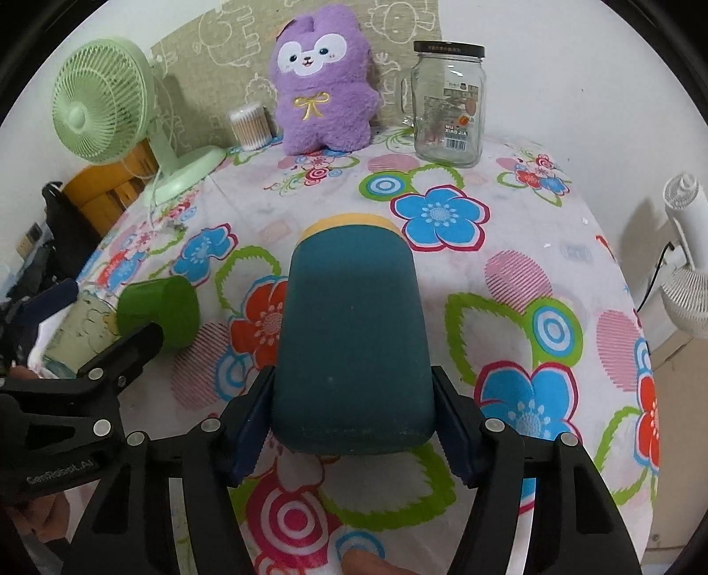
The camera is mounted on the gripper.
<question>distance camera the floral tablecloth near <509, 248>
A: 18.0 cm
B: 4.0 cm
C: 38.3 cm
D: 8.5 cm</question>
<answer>A</answer>
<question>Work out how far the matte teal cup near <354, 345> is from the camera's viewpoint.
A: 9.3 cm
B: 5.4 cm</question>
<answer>A</answer>
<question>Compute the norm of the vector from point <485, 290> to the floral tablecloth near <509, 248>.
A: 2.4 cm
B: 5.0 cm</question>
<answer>B</answer>
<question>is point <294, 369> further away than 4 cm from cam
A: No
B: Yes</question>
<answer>B</answer>
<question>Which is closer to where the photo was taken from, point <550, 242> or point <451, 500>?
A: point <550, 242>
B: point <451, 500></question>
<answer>B</answer>
